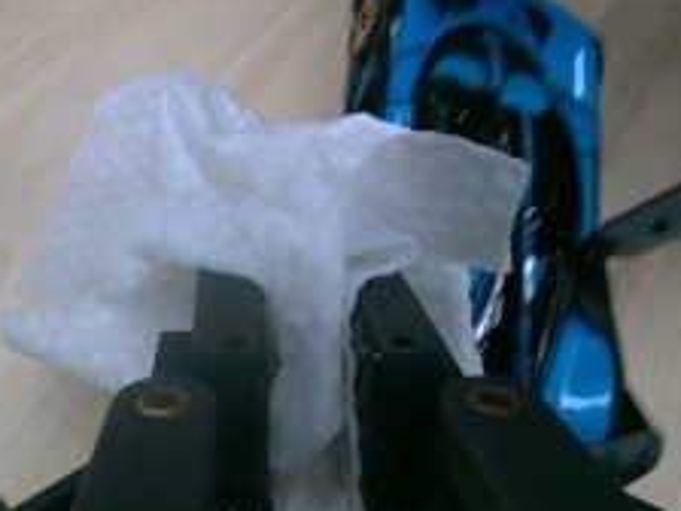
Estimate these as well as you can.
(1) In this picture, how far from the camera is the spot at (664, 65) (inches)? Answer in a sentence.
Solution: I'd estimate 9.7 in.
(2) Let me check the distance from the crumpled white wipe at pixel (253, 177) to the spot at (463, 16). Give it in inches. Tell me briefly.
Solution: Estimated: 4.5 in.
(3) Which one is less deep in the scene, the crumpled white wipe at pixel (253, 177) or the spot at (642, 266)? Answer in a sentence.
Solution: Pretty sure it's the crumpled white wipe at pixel (253, 177).
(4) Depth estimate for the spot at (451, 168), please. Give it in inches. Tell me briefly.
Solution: Looks like 3.7 in.
